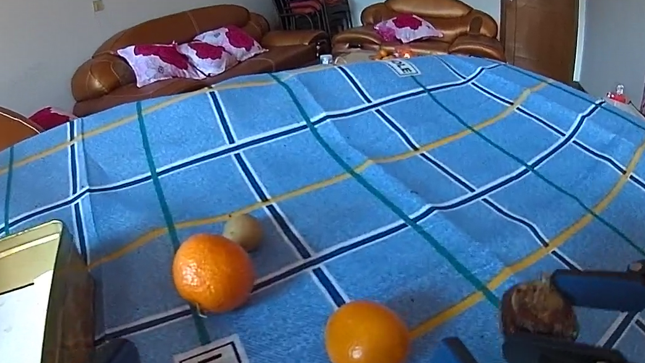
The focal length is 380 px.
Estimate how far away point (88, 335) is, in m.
0.20
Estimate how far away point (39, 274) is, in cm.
23.9
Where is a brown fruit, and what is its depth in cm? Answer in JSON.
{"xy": [539, 311], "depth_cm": 13.2}
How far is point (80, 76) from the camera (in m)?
2.13
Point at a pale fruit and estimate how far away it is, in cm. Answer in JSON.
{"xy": [243, 231], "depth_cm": 24.5}
